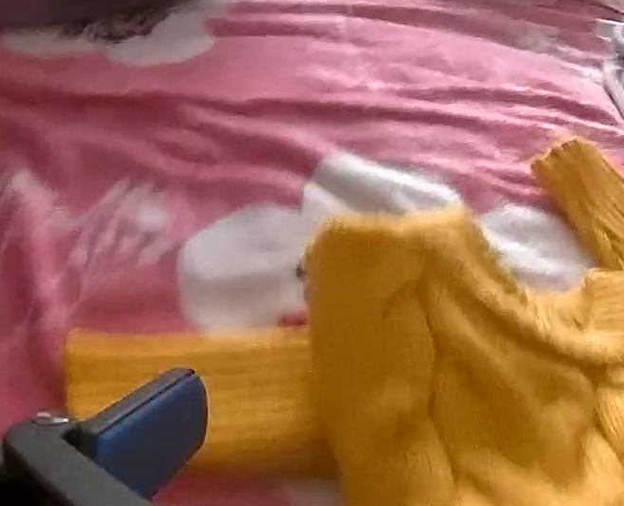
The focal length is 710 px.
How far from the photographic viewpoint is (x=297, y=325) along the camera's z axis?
0.318m

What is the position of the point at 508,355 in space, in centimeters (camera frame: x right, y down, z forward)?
(7.0, 3.8, 24.8)

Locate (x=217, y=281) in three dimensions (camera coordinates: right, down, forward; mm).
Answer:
(-45, 13, 333)

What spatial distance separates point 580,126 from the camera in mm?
493

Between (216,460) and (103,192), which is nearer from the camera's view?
(216,460)

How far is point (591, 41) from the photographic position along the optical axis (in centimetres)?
67.8

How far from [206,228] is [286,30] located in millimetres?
295

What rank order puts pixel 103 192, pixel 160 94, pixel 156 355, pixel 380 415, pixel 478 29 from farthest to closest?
pixel 478 29 → pixel 160 94 → pixel 103 192 → pixel 156 355 → pixel 380 415

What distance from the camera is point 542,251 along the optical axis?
1.240 feet

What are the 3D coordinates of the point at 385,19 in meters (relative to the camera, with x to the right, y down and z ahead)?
(0.066, -0.223, 0.652)

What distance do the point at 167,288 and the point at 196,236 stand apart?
41 millimetres

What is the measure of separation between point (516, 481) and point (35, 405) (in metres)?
0.187

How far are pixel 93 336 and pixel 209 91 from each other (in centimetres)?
22.4

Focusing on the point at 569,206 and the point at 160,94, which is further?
the point at 160,94

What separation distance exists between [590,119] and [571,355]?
333 mm

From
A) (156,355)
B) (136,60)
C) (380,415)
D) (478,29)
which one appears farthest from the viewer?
(478,29)

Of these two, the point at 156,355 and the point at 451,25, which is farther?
the point at 451,25

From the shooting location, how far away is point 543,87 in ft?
1.843

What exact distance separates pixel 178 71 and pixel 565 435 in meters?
0.396

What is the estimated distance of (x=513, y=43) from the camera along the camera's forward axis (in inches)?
25.24

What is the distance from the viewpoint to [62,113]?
1.445 feet

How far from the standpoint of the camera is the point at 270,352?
29.2 cm

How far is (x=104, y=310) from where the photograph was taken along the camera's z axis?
310mm
